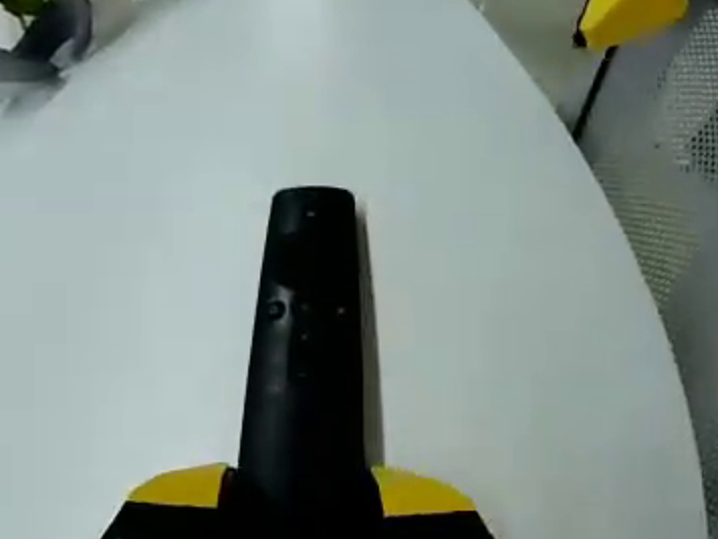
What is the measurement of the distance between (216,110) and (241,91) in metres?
0.025

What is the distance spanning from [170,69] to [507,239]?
11.96 inches

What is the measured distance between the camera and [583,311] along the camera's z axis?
0.159m

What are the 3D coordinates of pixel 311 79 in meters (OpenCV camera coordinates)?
(-0.031, -0.132, 0.276)

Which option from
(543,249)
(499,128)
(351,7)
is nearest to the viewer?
(543,249)

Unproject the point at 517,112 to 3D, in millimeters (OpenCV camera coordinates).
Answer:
(103, -97, 244)

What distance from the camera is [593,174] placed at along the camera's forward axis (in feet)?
0.702

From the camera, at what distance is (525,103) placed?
25.0 centimetres

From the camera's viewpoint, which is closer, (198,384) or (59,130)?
(198,384)

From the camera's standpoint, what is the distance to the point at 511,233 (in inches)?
7.29

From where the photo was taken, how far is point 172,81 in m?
0.294

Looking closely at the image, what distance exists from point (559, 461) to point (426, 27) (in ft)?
1.128

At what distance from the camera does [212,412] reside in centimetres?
14.0

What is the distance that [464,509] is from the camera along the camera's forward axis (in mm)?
84

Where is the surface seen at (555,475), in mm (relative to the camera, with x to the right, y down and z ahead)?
(68, 69, 122)

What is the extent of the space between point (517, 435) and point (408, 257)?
85 mm

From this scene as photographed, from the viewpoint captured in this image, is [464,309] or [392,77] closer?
[464,309]

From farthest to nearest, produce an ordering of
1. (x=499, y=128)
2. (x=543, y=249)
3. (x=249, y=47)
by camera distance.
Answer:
1. (x=249, y=47)
2. (x=499, y=128)
3. (x=543, y=249)

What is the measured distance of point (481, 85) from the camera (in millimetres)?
264

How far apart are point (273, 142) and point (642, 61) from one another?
0.228m

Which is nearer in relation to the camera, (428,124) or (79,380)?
(79,380)

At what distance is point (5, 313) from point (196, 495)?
172 mm

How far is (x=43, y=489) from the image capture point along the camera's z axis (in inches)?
4.56
